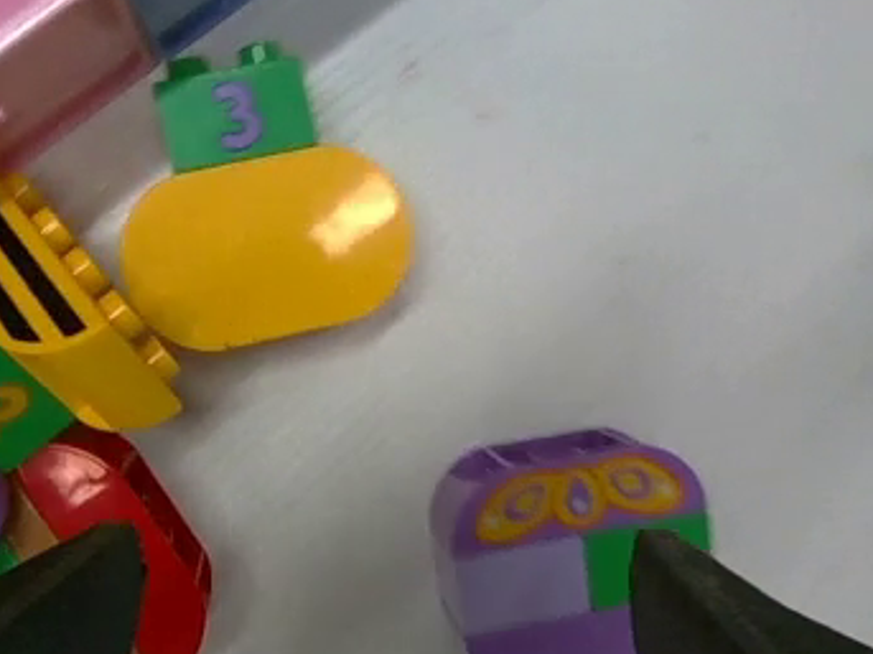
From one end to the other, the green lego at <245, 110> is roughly 3.1 centimeters.
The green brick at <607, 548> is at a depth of 23.8 centimeters.
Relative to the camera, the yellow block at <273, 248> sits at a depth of 21.7 centimeters.
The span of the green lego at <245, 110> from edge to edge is 1.9 centimeters.
